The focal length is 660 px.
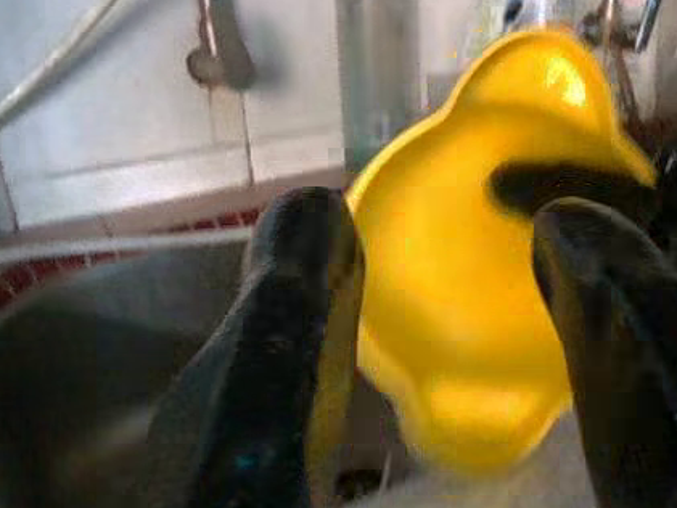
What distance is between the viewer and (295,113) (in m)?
0.599

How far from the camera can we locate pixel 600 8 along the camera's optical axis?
0.724 metres

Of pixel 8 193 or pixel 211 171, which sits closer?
pixel 8 193

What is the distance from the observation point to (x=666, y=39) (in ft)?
2.419

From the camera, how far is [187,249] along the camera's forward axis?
492 mm

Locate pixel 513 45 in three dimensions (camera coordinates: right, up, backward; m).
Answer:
(0.054, 0.064, -0.191)

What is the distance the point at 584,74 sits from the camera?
0.630ft

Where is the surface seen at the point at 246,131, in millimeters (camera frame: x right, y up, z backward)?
(-81, 110, -581)

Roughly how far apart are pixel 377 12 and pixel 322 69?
8.1cm

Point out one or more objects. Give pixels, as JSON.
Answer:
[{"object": "bowl", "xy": [454, 262]}]

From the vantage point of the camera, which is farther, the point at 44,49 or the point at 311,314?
the point at 44,49

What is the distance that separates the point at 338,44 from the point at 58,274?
0.297 meters

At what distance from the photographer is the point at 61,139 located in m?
0.510

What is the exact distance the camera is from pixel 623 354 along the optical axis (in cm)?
6.8

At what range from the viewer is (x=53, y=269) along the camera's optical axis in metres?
0.458

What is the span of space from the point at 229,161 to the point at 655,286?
1.759 feet

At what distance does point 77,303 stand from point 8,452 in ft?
0.432

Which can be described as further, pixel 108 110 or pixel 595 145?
pixel 108 110
